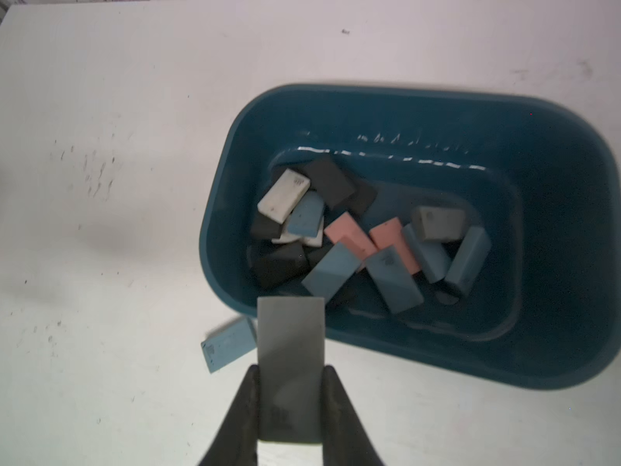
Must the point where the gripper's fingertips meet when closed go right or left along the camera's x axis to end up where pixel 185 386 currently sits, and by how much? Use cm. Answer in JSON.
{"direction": "left", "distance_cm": 9.9}

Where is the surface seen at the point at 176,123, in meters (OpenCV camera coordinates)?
(-0.154, -0.117, 0.284)

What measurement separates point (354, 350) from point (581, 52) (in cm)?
32.6

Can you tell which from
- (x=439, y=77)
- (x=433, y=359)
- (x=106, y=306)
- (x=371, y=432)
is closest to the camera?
(x=433, y=359)

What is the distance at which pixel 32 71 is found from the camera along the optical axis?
0.33 m

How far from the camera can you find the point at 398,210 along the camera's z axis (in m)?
0.23

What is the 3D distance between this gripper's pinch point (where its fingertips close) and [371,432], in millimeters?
144

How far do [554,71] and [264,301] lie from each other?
1.087 feet

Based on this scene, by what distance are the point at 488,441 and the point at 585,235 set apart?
141mm

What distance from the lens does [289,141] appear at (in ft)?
0.80

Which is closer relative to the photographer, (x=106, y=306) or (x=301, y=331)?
(x=301, y=331)

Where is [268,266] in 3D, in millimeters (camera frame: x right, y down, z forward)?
(-36, 26, 216)

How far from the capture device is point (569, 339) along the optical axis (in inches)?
6.34

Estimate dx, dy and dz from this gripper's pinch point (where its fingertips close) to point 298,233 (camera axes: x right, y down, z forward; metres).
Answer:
(-0.002, -0.050, 0.118)

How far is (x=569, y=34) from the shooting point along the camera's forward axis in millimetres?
267

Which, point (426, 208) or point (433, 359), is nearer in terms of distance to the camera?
point (433, 359)

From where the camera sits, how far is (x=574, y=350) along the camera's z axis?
15.5cm

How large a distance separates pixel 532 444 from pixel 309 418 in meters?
0.20

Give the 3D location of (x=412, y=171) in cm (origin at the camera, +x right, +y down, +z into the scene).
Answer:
(8.9, -5.1, 23.9)

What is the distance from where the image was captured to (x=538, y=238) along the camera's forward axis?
202 mm

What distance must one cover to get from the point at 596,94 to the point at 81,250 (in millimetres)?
507

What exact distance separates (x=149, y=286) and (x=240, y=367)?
114 millimetres

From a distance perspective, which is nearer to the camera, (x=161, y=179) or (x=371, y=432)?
(x=371, y=432)

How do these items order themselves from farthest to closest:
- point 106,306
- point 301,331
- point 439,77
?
1. point 439,77
2. point 106,306
3. point 301,331

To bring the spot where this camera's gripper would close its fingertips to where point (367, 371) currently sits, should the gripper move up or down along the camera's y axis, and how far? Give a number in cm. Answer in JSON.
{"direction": "down", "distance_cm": 5.0}

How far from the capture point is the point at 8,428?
0.714 feet

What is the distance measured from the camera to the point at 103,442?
0.21m
